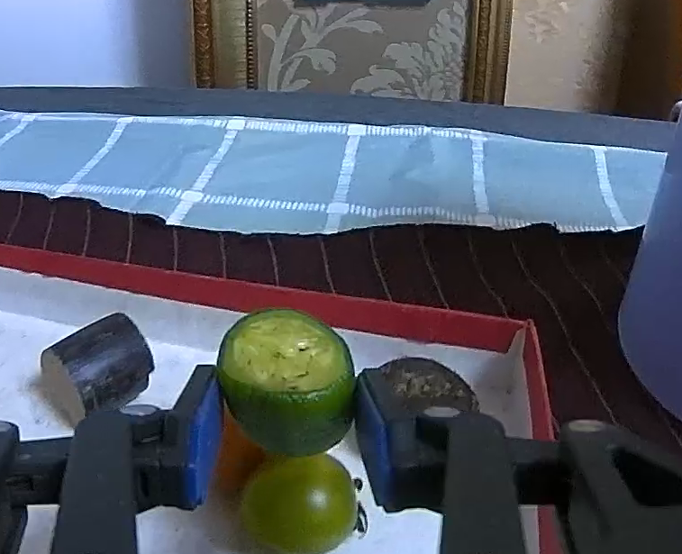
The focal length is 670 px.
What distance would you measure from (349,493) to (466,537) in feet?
0.418

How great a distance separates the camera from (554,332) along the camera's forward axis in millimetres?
300

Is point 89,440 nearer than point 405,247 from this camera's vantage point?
Yes

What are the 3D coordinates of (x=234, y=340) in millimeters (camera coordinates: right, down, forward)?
(-22, 13, 142)

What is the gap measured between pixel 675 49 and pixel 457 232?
0.678 metres

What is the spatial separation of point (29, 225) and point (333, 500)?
26.9cm

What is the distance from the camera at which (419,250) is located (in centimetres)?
34.7

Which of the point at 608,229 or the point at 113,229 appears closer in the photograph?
the point at 113,229

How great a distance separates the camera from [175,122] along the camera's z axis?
498 mm

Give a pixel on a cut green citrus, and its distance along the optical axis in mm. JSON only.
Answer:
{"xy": [287, 381], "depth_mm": 134}

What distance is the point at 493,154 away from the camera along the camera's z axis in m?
0.459

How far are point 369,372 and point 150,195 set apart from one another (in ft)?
1.005

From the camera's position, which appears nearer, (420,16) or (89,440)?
(89,440)

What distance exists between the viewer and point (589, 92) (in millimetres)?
957

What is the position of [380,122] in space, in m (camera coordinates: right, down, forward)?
(0.031, -0.116, 0.499)

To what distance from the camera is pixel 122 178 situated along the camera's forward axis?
430 millimetres

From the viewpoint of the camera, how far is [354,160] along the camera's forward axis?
451 millimetres

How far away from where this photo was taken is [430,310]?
258 mm
